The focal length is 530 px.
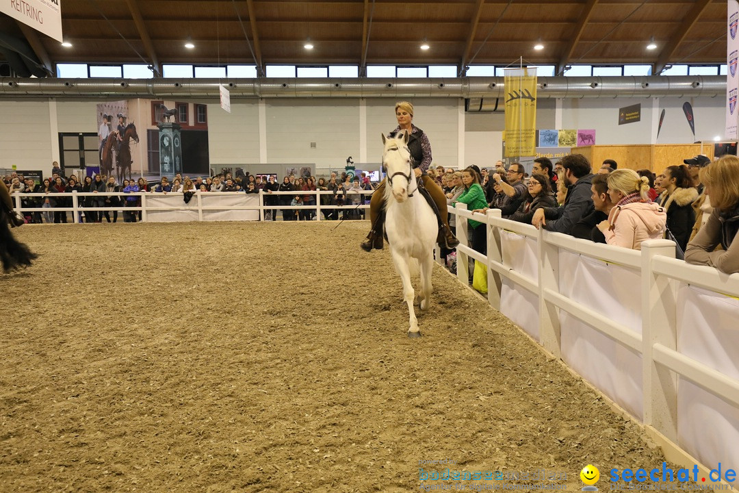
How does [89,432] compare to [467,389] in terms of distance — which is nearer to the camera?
[89,432]

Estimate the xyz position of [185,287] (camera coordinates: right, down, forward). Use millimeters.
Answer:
(-2806, 632, 8023)

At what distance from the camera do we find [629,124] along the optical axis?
27.9 meters

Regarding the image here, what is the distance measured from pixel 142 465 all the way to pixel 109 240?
1235 centimetres

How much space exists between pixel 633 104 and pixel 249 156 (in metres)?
20.1

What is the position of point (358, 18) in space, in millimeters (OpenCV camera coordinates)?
(-491, -10528, 24312)

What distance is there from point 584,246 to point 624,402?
45.4 inches

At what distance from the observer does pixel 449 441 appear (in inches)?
127

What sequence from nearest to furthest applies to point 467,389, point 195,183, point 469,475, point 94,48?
point 469,475 < point 467,389 < point 195,183 < point 94,48

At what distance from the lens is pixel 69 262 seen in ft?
34.2

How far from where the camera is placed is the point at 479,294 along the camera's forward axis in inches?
295

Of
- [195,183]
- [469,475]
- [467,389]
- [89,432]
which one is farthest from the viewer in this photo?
[195,183]

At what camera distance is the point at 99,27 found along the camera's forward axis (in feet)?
80.4

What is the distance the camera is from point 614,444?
10.2 feet

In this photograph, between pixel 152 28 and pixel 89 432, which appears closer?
pixel 89 432

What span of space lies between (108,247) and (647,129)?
26672 millimetres

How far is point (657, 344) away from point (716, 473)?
0.70 metres

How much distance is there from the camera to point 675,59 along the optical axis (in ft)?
86.4

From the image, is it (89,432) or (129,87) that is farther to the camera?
(129,87)

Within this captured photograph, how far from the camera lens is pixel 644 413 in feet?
10.5

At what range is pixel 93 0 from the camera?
864 inches

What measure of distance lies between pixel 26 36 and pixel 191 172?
367 inches

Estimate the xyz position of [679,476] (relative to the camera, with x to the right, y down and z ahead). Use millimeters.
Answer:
(1624, 1204, 2756)
